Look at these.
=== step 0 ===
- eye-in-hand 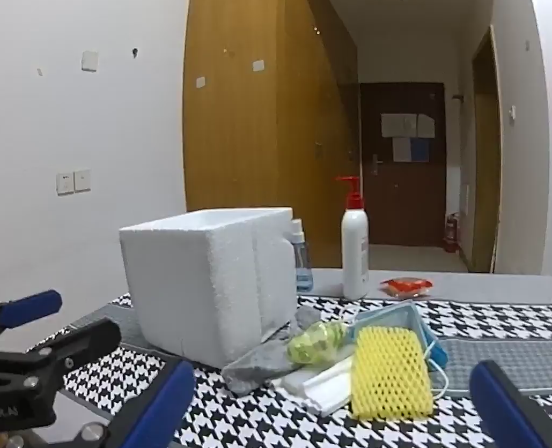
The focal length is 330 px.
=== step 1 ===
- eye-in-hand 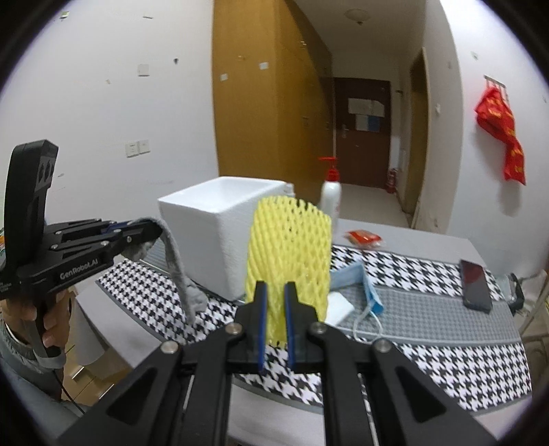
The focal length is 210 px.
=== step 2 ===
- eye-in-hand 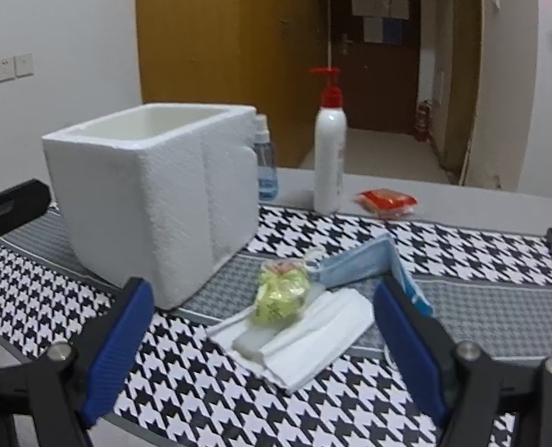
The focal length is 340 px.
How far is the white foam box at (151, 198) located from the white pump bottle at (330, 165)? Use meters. 0.26 m
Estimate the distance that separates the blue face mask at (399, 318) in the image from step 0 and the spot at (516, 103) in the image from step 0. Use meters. 1.74 m
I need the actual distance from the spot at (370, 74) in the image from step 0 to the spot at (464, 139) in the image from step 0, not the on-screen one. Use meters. 1.45 m
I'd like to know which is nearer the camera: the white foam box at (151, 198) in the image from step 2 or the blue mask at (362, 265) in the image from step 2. the white foam box
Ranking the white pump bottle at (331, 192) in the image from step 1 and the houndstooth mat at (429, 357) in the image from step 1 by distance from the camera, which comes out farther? the white pump bottle
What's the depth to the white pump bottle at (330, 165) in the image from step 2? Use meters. 0.44 m
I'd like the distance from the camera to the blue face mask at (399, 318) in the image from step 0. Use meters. 0.37 m
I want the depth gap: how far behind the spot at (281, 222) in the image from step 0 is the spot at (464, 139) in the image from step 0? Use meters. 2.63 m
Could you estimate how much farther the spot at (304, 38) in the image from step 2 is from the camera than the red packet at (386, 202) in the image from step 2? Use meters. 1.95 m
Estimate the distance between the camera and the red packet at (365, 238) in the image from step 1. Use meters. 0.46 m
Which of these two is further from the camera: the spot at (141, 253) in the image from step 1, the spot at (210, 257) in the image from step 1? the spot at (210, 257) in the image from step 1
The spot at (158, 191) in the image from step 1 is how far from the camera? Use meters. 1.23 m
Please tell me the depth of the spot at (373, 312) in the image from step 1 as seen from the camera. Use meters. 0.29 m
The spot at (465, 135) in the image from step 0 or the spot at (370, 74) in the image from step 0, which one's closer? the spot at (465, 135) in the image from step 0
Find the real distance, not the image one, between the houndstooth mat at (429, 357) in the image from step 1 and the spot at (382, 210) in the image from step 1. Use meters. 2.75 m
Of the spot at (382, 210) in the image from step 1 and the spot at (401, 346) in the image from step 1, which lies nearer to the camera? the spot at (401, 346) in the image from step 1
